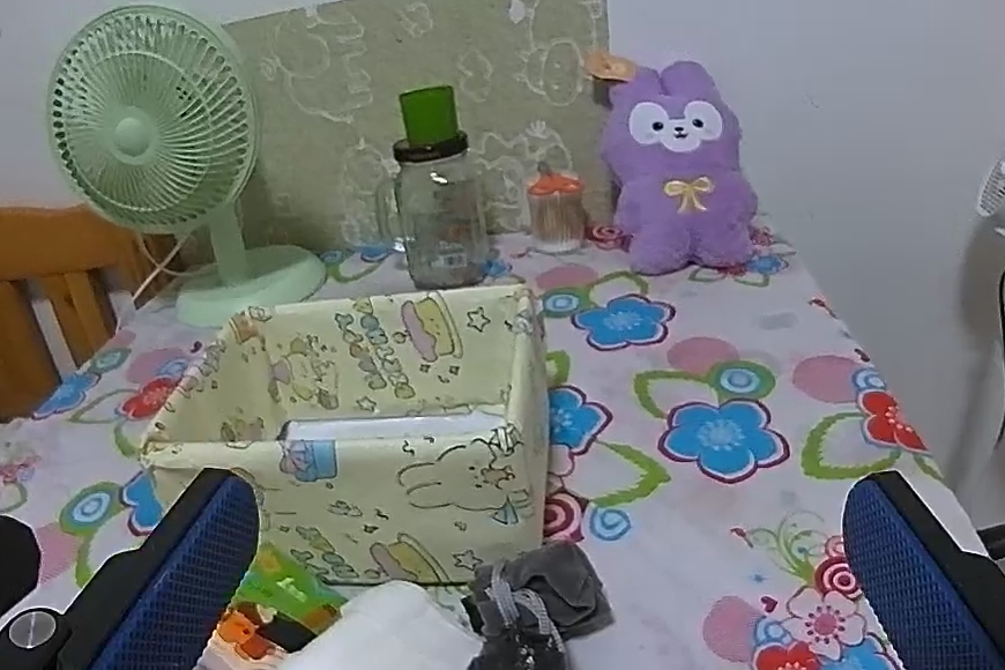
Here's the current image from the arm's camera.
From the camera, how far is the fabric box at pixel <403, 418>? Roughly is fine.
18 in

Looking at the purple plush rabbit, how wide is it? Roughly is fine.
5 in

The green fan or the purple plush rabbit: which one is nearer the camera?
The green fan

